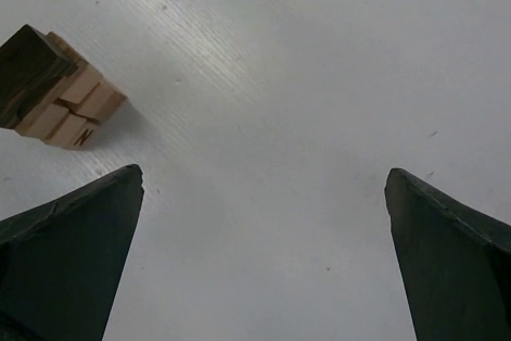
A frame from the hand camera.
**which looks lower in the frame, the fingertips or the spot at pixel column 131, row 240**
The spot at pixel column 131, row 240

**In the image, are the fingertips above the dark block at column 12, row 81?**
No

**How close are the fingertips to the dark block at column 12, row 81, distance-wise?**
Approximately 7.4 inches

